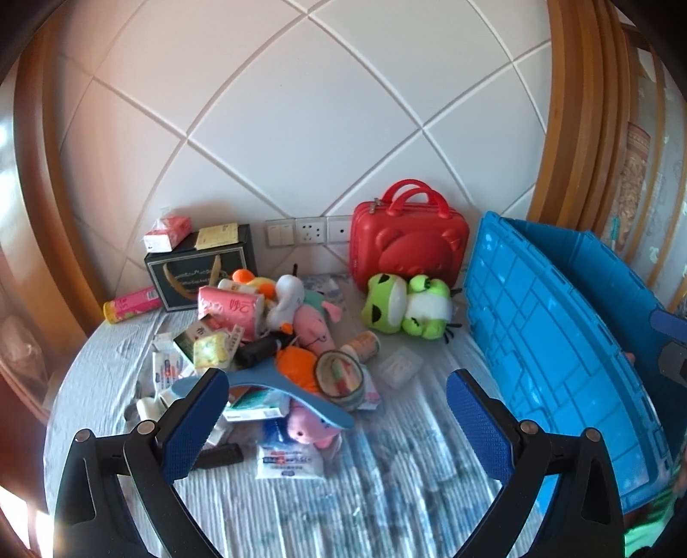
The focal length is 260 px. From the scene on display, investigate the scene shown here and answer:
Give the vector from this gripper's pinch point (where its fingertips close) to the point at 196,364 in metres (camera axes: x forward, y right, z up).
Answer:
(0.194, -0.201, -0.064)

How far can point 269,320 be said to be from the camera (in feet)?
1.525

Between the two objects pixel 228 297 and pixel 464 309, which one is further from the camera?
pixel 464 309

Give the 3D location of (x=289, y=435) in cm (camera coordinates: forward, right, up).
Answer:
(35.6, -7.5, -21.3)

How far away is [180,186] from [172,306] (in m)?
0.327

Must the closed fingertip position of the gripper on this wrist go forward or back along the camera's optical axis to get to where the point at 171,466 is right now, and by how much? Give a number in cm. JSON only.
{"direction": "back", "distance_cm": 7.3}

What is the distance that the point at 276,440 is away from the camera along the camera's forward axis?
0.362 meters

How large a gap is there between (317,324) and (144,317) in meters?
0.536

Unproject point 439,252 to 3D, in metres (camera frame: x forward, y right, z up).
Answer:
(0.615, 0.246, 0.102)

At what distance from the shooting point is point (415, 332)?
0.567 metres

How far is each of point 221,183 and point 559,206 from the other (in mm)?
1064

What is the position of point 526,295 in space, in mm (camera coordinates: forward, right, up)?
(348, 298, -2)

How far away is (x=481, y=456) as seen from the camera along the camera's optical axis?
0.237 ft

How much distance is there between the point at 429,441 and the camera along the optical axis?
1.340ft

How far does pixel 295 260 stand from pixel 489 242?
1.719 feet

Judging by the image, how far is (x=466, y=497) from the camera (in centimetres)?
31.5

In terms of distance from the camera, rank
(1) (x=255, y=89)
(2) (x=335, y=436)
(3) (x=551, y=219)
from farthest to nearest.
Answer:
1. (3) (x=551, y=219)
2. (1) (x=255, y=89)
3. (2) (x=335, y=436)

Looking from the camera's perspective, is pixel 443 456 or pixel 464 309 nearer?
pixel 443 456

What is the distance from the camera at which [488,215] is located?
45.9 centimetres

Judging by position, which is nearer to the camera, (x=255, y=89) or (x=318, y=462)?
(x=318, y=462)

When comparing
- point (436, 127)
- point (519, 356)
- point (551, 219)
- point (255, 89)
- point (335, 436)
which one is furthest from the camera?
point (551, 219)

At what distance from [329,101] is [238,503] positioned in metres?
0.834

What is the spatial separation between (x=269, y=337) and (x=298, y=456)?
213 mm

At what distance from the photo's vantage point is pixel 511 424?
67 millimetres

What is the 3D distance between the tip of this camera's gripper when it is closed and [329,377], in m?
0.335

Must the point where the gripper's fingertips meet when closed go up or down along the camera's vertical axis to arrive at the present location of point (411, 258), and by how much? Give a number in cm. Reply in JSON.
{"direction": "up", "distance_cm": 12.0}

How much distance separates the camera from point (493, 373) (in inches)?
19.36
